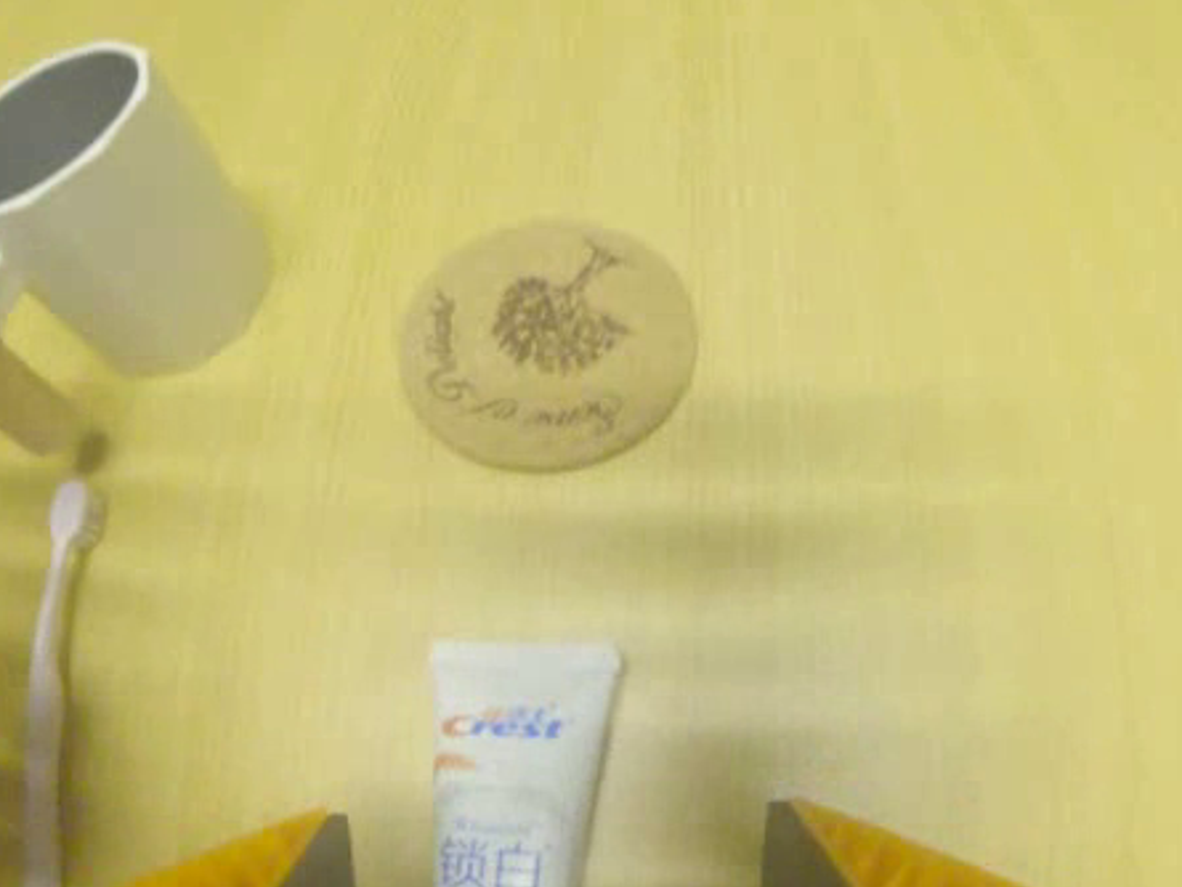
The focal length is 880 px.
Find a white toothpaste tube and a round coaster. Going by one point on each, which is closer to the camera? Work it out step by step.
White toothpaste tube: pixel (519, 694), depth ≈ 23.1 cm
Round coaster: pixel (543, 343), depth ≈ 28.3 cm
Depths: 23.1 < 28.3
Answer: white toothpaste tube
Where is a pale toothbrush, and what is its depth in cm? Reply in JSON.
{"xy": [83, 508], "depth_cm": 28.0}
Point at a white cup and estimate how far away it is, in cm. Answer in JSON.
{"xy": [83, 189], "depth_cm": 20.6}
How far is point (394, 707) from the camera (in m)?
0.243
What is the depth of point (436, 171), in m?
0.332
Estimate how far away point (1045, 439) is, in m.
0.239
